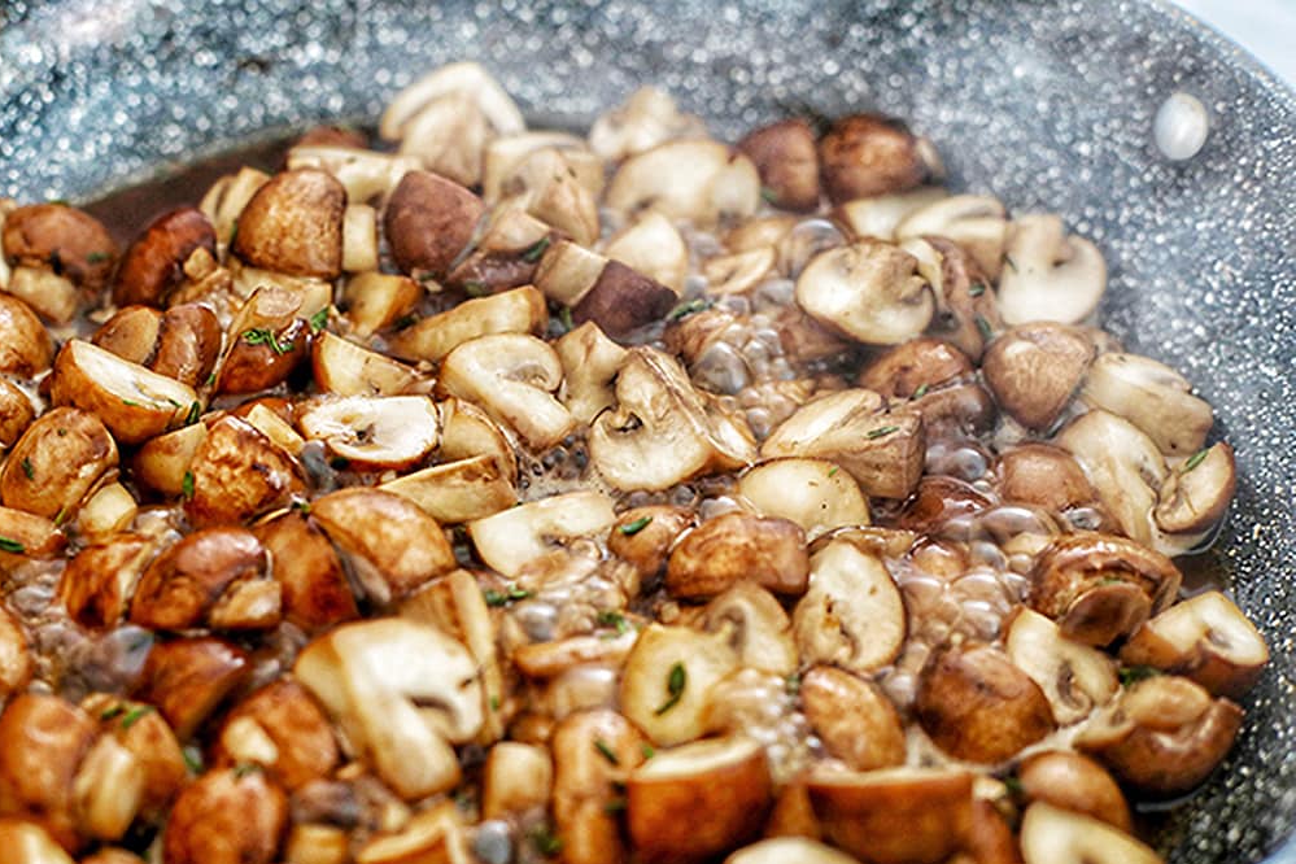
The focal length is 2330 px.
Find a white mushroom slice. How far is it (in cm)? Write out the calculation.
Position in the image: (398, 697)
Opposite edges: (331, 631), (461, 773)
Size in the image = sqrt((461 - 331)^2 + (773 - 631)^2) = 193 px
True size ≈ 3.0 cm
Distance from the camera = focal length * true size / size in the image = 2330 * 3.0 / 193 = 36.2 cm
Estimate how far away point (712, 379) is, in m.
0.45
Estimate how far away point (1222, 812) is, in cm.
38.0
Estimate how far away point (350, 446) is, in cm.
41.6
